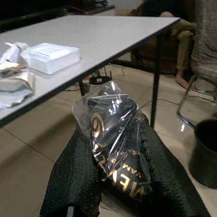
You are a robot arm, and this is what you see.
depth from camera for the crumpled plastic wrapper located at <111, 136>
Answer in inches.
2.7
Give me the range from the camera to pixel <24, 103>. Answer in inches.
12.6
What's the z-distance of pixel <105, 97> from the camera, in inches?
3.4
I need to know: is pixel <59, 71> nearer the camera than pixel <165, 147> is?
no
which one closer to camera, pixel <106, 60> or pixel <154, 72>?
pixel <106, 60>
what depth is pixel <155, 98> at
Answer in inches.
38.8
Roughly how far is pixel <155, 98> from the crumpled plastic wrapper located at <111, 136> in the actual scene, in inches?
37.4
